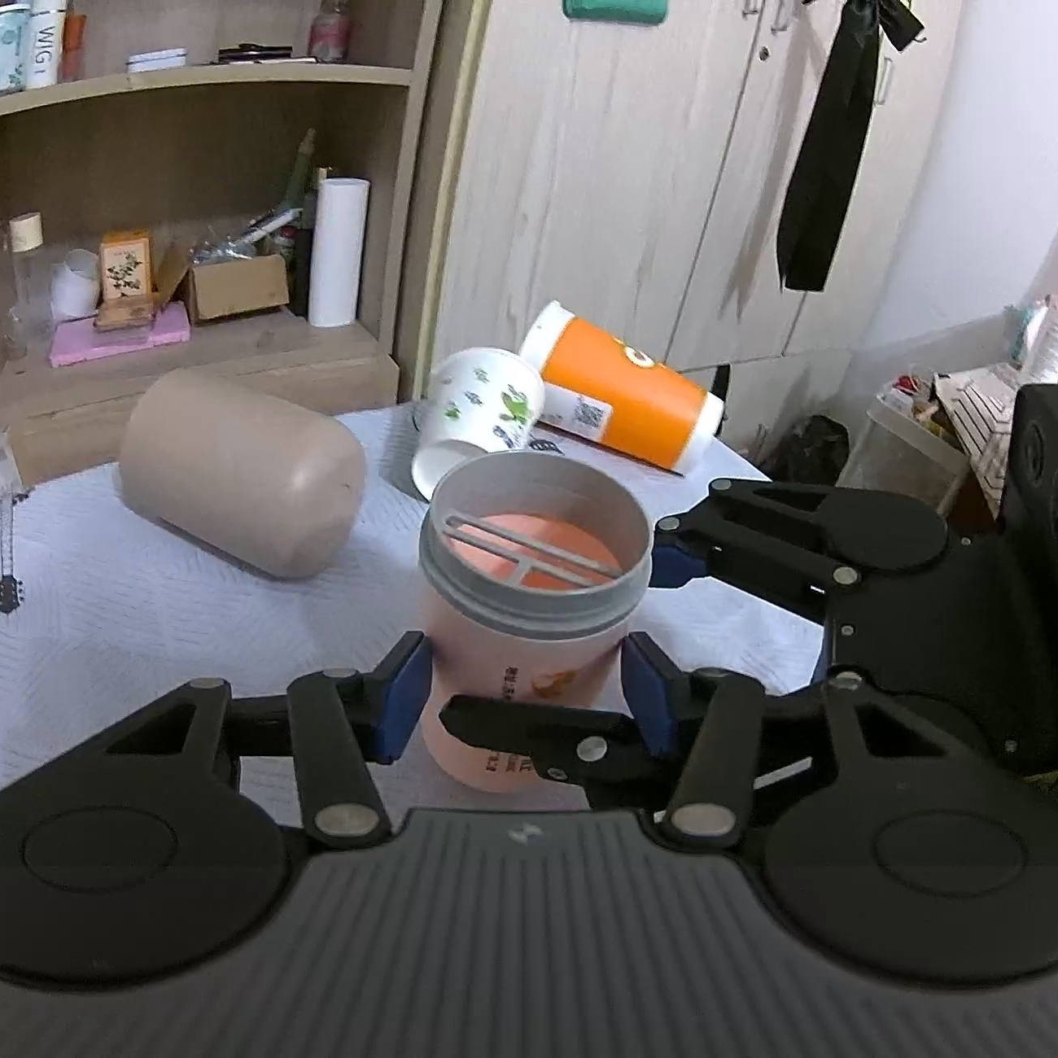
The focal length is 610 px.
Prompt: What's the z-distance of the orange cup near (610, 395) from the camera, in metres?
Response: 0.382 metres.

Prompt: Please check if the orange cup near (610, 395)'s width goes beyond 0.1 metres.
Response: No.

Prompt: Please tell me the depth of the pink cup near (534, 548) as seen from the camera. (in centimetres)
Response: 16.0 centimetres.

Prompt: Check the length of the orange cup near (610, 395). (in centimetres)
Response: 13.7 centimetres.

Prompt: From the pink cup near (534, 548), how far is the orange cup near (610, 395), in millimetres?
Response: 243 millimetres.

